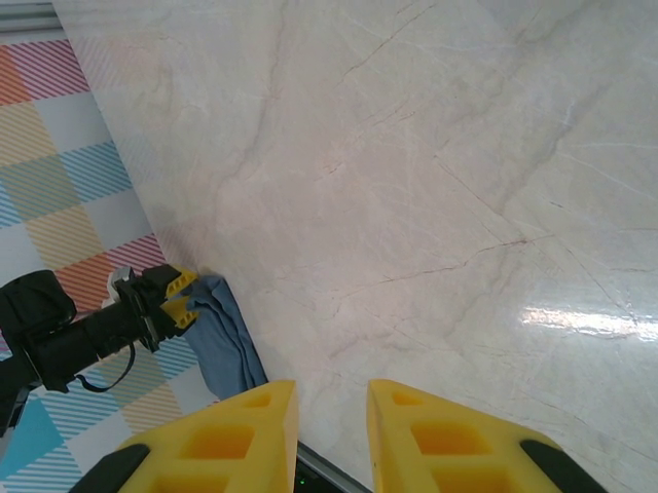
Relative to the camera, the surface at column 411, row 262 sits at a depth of twenty-four centimetres.
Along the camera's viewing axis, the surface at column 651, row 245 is fourteen centimetres out.
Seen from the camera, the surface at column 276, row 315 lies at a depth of forty-three centimetres.
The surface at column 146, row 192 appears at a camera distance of sixty-one centimetres.
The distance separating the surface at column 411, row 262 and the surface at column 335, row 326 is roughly twelve centimetres.
